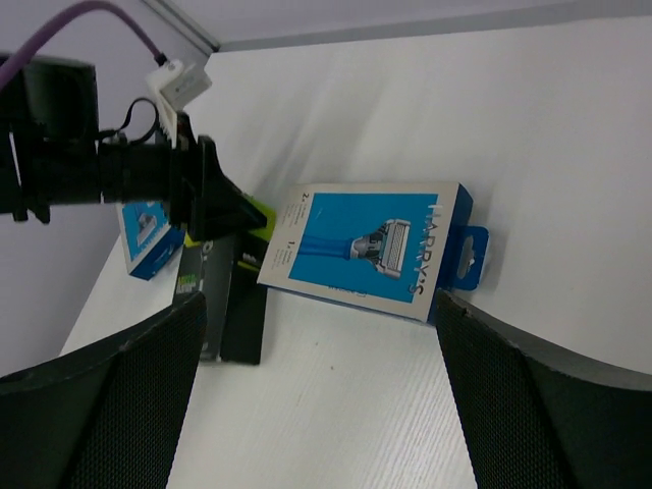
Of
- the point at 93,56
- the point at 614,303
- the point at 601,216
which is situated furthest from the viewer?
the point at 93,56

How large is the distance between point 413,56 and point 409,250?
242 millimetres

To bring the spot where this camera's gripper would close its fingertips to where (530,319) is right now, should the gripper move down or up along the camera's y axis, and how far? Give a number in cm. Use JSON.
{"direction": "down", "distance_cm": 3.1}

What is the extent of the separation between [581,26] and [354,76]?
234 millimetres

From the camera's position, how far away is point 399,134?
0.406m

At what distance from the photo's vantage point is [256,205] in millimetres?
434

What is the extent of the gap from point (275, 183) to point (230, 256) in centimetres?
12.6

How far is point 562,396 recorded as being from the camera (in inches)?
2.77

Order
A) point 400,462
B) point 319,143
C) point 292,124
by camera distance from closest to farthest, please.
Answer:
point 400,462
point 319,143
point 292,124

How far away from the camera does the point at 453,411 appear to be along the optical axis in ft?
0.944

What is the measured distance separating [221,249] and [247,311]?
73 mm

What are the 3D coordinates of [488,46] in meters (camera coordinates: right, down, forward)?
(0.156, -0.190, 0.376)

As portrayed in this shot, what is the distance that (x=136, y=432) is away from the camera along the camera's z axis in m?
0.094

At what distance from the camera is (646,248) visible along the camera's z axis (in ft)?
0.827

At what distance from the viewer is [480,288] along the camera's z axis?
0.306 meters

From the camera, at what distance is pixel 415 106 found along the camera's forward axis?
0.405 meters

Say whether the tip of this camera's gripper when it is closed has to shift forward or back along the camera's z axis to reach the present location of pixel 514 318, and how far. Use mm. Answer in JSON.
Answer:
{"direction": "forward", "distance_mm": 135}

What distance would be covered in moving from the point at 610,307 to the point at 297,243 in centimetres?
25.5

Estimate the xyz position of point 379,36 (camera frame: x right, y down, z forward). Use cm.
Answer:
(6.7, -25.5, 48.2)

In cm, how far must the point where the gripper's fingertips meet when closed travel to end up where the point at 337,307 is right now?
23.5

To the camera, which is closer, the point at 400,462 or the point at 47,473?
the point at 47,473

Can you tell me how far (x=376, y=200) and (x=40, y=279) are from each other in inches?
26.00

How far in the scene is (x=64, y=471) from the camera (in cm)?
6.9

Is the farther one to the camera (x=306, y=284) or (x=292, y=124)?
(x=292, y=124)

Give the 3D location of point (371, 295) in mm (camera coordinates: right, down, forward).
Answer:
(38, 41, 320)

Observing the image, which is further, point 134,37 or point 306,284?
point 134,37

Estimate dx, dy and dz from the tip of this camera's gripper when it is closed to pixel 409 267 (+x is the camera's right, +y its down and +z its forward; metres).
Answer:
(0.068, -0.004, 0.160)
